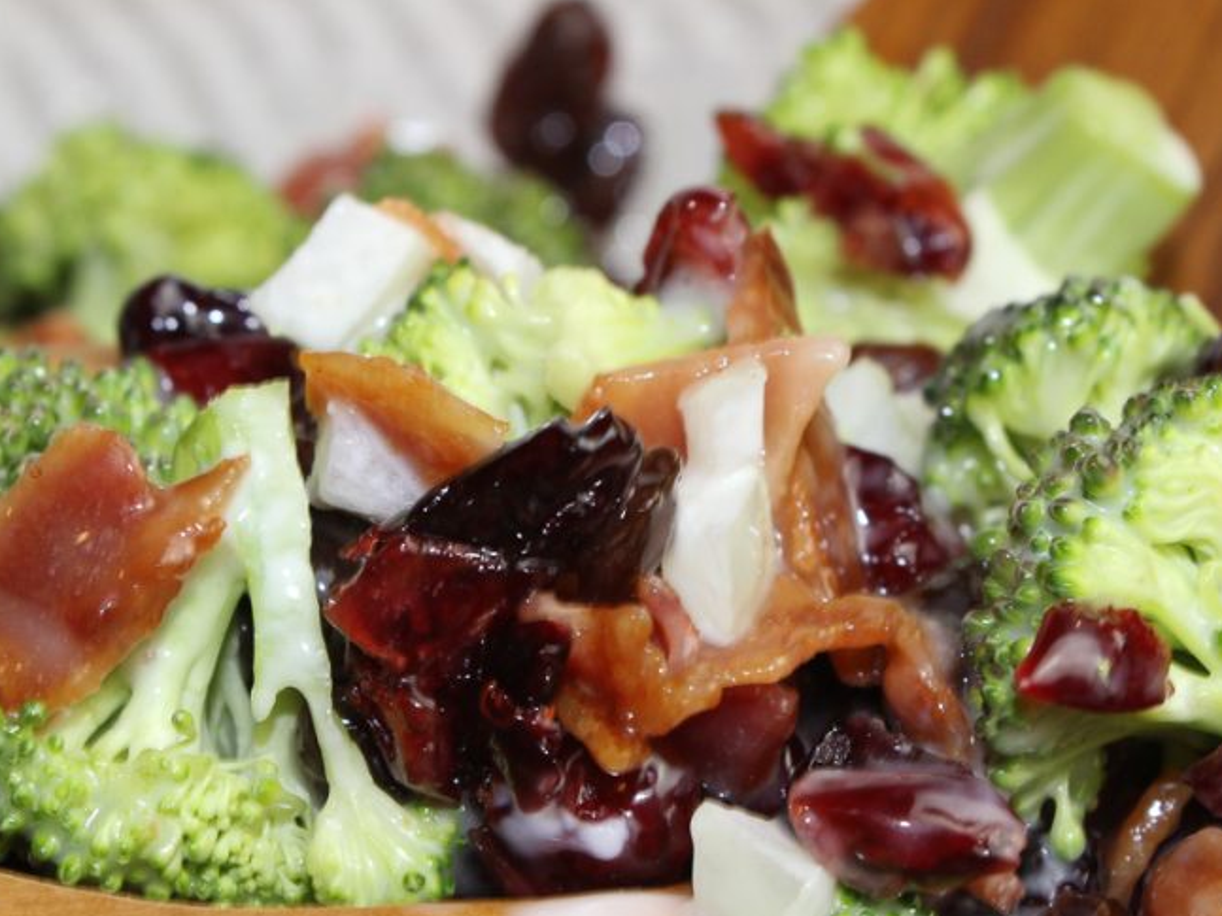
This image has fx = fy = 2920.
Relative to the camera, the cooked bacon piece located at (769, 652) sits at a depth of 17.5 centimeters.
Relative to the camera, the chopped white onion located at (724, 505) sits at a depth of 17.7 centimeters.
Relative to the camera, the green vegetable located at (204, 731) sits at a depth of 18.9 centimeters.
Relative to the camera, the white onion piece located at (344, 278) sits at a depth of 19.9 centimeters.
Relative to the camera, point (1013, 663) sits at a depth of 17.5 centimeters.
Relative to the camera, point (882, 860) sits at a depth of 17.3 centimeters.
